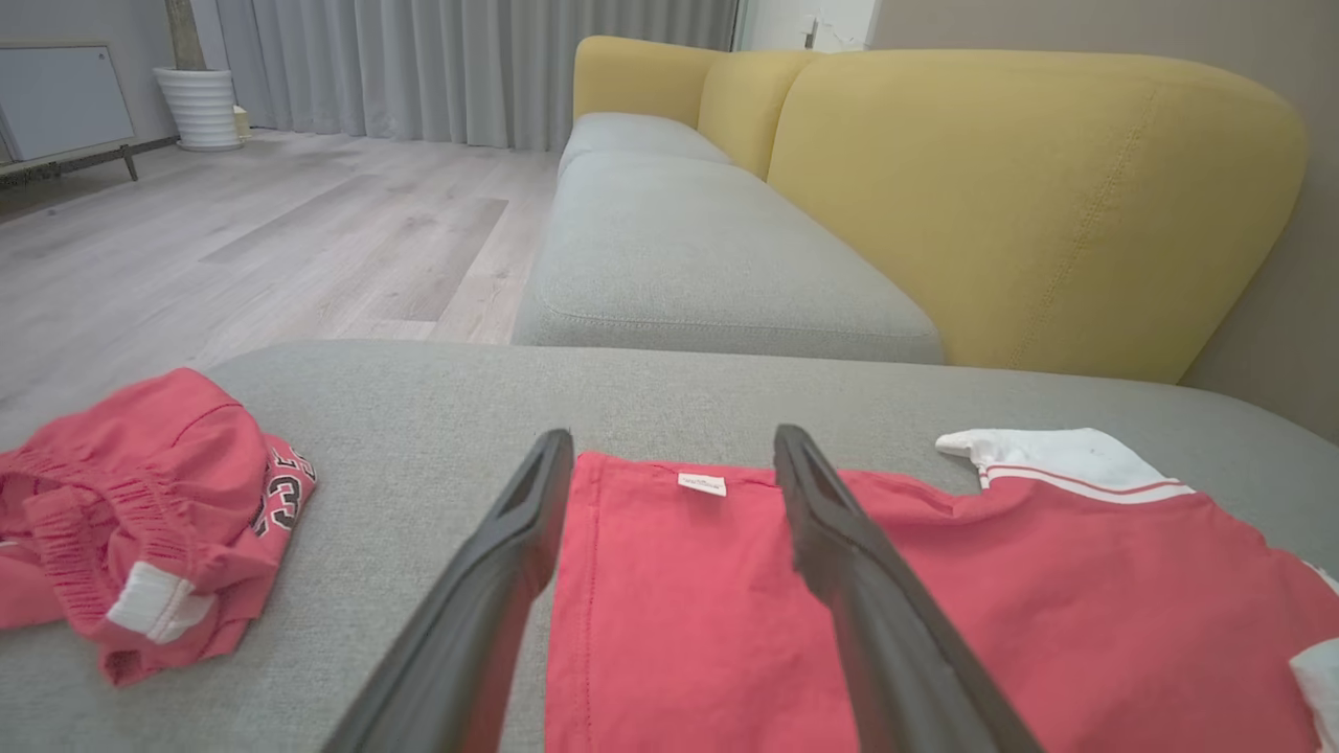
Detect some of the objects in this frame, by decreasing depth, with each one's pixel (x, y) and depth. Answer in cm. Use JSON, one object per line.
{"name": "gray curtain", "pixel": [498, 73], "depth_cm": 313.9}
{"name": "white plant pot", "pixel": [200, 104], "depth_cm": 237.8}
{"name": "yellow and gray sofa", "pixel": [1074, 213], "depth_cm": 55.9}
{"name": "red shirt", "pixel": [682, 618], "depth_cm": 21.3}

